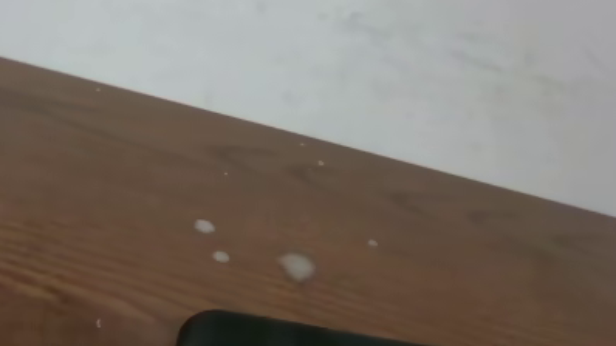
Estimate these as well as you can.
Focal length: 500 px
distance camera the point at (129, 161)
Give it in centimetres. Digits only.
44.0
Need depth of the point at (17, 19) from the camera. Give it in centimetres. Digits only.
52.1
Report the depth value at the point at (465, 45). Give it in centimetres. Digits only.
56.0
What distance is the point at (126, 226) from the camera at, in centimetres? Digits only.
36.3
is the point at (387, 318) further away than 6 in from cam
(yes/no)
yes
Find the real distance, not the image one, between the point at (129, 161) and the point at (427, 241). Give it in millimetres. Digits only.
284
